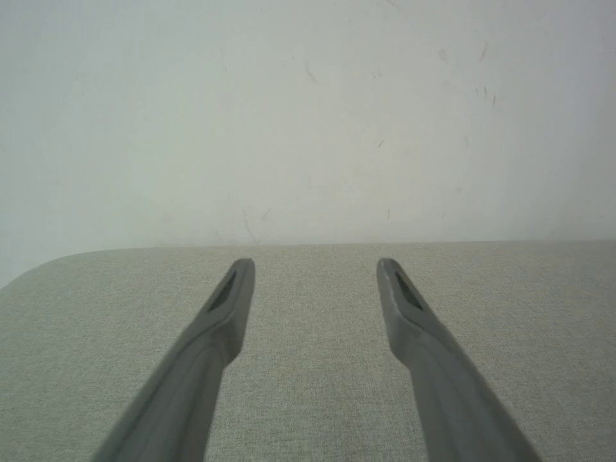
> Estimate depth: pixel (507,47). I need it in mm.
456 mm
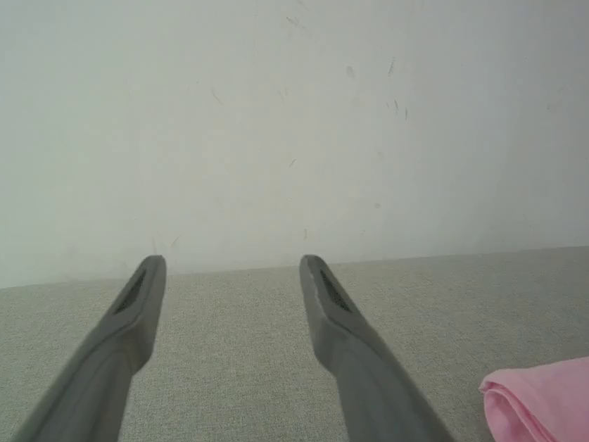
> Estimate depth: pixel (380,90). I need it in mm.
555 mm
